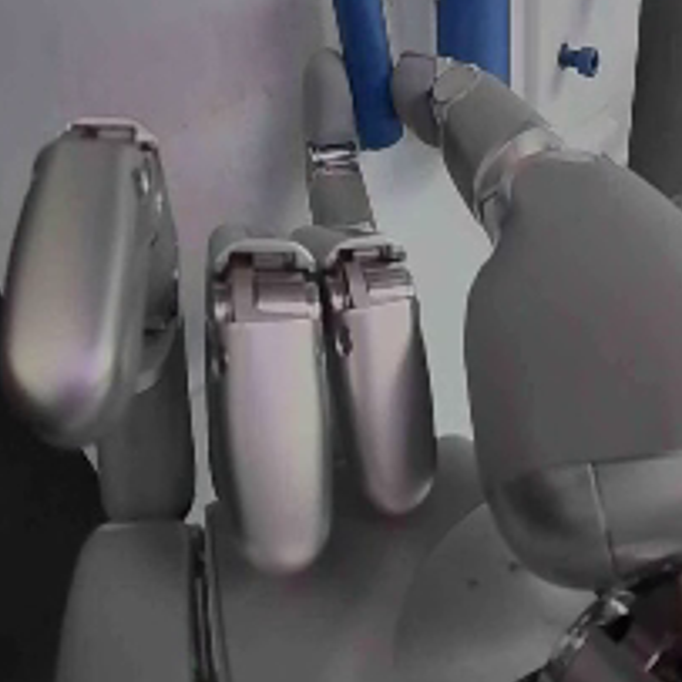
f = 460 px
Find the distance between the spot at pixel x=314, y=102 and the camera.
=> Approximately 127 millimeters
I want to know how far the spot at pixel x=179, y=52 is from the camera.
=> Approximately 113 millimeters
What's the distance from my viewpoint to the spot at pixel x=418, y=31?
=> Approximately 148 millimeters
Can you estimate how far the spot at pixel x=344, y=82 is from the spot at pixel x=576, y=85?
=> Approximately 167 millimeters
